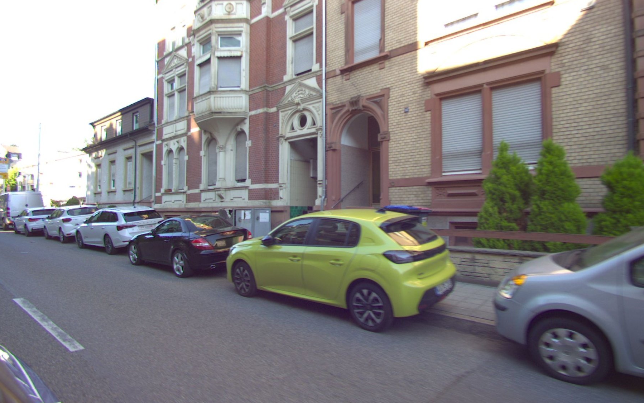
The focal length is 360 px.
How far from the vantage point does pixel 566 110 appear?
790 cm

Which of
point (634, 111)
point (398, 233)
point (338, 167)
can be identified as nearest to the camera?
point (398, 233)

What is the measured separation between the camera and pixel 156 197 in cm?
2007

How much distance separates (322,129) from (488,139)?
533 centimetres

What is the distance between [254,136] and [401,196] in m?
6.72

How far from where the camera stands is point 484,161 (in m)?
8.89

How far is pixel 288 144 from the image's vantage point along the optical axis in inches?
532

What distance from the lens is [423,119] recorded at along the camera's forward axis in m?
9.97

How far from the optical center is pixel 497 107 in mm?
8928

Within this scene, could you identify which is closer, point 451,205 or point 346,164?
point 451,205

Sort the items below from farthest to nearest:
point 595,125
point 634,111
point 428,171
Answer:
point 428,171
point 595,125
point 634,111

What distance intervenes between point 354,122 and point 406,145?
124 inches

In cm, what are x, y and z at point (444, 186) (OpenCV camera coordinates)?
(322, -39, 955)

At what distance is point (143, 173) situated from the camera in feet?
71.4

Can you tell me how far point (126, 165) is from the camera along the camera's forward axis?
2309 cm

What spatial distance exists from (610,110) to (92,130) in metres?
31.5

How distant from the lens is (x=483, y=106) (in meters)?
9.16

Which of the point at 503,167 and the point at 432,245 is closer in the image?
the point at 432,245

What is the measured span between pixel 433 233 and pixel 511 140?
201 inches

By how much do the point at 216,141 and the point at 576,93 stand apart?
44.0ft

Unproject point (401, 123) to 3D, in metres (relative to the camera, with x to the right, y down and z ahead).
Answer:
(2.28, -2.17, 10.33)

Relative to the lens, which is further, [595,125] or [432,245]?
[595,125]

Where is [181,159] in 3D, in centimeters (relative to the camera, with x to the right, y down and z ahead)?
(-753, -221, 1878)
